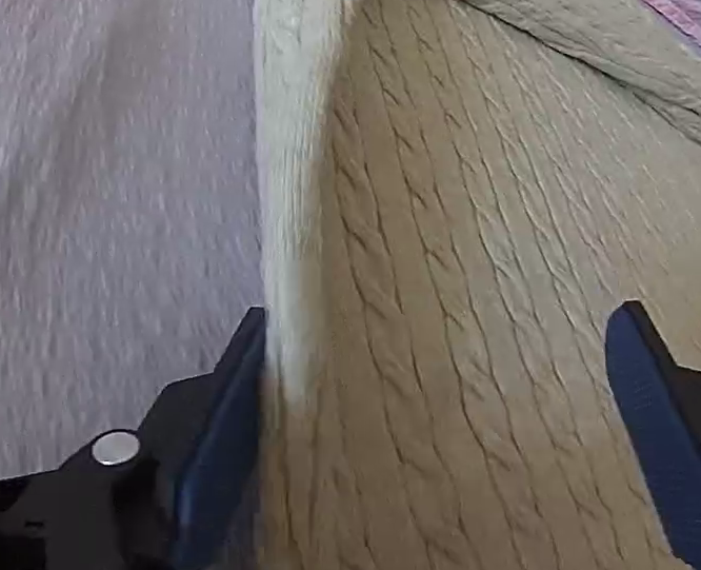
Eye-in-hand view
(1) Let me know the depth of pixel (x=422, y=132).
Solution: About 19.1 centimeters.
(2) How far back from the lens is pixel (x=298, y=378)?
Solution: About 11.6 centimeters.
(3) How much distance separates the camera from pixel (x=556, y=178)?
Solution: About 22.5 centimeters.
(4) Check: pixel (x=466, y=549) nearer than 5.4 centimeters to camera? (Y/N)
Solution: N.
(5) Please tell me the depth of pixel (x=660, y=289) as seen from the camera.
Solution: About 23.1 centimeters.
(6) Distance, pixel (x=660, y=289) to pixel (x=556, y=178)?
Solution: About 6.1 centimeters.
